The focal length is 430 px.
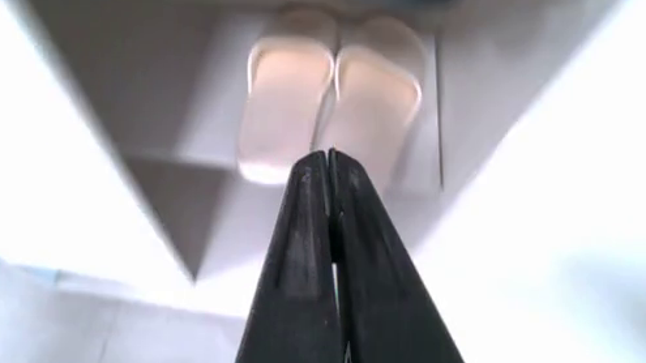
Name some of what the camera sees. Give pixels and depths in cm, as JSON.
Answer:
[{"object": "cream slippers", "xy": [330, 78], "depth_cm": 41.4}]

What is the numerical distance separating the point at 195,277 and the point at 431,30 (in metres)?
0.44

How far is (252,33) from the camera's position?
1.529 feet

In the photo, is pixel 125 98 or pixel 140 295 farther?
pixel 140 295

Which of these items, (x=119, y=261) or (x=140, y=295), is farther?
(x=140, y=295)

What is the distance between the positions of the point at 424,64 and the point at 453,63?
0.111 feet

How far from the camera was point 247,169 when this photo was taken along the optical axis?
391 millimetres

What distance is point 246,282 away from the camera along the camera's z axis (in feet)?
2.02

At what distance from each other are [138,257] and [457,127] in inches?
14.93

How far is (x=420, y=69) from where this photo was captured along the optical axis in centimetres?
42.5

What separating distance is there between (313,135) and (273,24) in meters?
0.13

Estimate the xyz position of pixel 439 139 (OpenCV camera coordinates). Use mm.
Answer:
(109, -40, 413)

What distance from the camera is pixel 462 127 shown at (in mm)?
365

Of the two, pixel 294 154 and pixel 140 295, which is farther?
pixel 140 295

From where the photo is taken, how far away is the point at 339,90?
1.354 ft

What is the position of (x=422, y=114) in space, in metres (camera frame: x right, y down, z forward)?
(0.095, -0.065, 0.421)

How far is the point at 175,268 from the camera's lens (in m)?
0.52

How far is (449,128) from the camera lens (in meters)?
0.39
